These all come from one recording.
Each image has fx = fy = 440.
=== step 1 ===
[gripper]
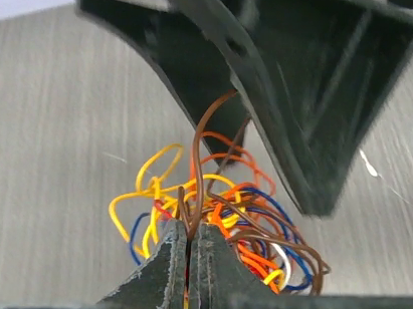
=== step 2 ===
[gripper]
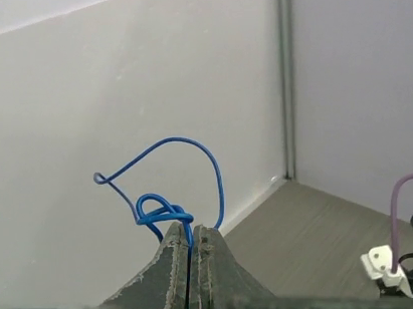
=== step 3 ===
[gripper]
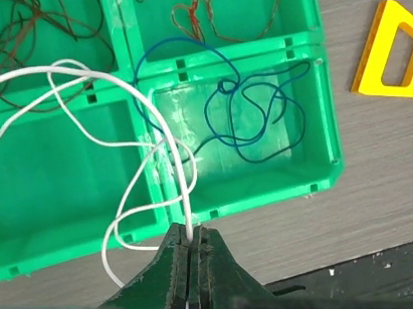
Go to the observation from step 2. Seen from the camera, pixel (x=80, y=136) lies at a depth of 72.4 centimeters.
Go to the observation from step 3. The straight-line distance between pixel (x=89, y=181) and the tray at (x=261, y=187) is 16.0 centimeters.
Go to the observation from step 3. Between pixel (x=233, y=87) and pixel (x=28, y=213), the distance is 22.6 centimeters.
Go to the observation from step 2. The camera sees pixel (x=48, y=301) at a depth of 75.4 centimeters.
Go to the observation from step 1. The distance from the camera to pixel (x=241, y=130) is 25.5 centimeters.
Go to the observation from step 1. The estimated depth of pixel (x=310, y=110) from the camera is 15.7 centimeters.
